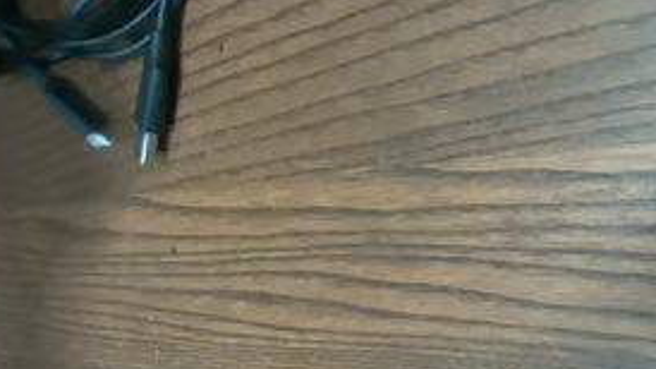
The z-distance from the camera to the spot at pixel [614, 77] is 18.8 cm.
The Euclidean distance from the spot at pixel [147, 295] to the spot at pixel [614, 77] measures 21.0 cm.
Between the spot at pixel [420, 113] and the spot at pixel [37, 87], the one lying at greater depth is the spot at pixel [37, 87].
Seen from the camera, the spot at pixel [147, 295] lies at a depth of 32.5 cm.
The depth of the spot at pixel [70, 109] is 33.1 cm.
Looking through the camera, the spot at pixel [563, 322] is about 20.2 cm away.
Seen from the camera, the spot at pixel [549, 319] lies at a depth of 20.5 cm.
